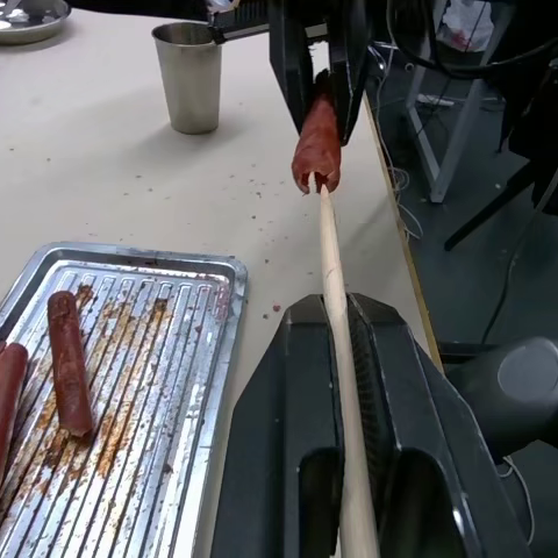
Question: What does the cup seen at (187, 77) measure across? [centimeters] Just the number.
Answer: 5

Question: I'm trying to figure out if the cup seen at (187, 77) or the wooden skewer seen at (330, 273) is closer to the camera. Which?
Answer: wooden skewer

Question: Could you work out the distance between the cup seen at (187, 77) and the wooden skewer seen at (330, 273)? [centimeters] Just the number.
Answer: 37

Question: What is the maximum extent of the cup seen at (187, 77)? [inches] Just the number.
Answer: 4

